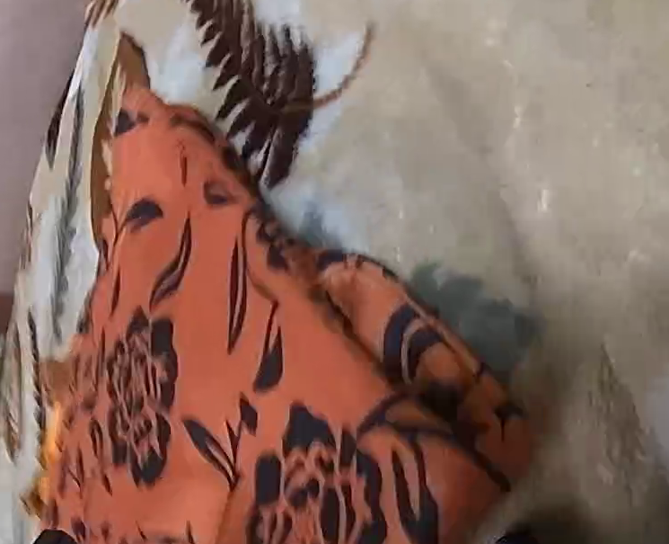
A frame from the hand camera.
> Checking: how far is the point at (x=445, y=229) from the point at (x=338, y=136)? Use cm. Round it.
6 cm
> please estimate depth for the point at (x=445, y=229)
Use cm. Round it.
14 cm
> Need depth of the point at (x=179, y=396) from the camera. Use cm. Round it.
19 cm
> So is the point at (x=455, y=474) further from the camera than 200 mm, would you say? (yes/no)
No
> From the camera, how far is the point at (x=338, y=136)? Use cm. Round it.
17 cm
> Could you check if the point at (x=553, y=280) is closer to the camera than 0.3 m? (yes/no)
Yes
